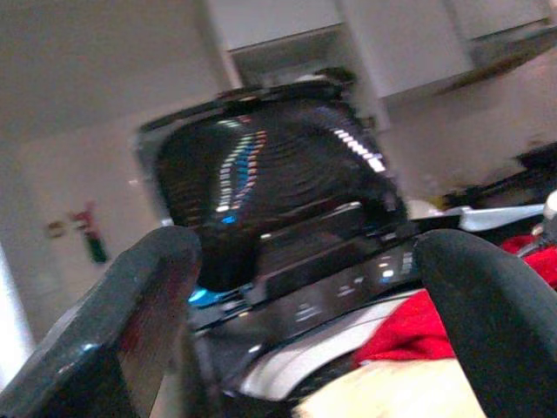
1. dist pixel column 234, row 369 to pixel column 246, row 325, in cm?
That's roughly 9.4 cm.
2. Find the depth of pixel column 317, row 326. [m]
Close to 0.660 m.
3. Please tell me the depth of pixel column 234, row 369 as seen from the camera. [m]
The camera is 0.548 m from pixel column 234, row 369.
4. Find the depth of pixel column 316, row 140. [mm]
The depth is 741 mm.
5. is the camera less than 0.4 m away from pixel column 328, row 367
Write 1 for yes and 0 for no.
0
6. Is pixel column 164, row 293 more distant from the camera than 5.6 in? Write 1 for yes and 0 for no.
0
